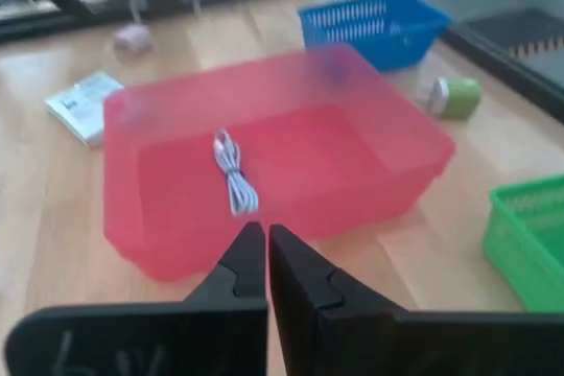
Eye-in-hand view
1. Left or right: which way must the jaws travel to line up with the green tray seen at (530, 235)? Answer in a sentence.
The lateral correction needed for the green tray is to the right.
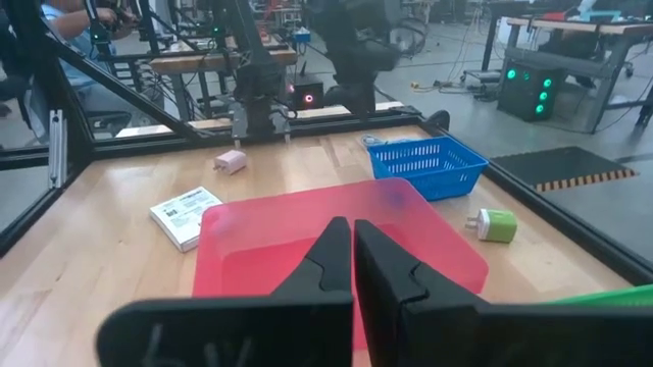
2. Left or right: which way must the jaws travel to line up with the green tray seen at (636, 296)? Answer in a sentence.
The lateral correction needed for the green tray is to the right.
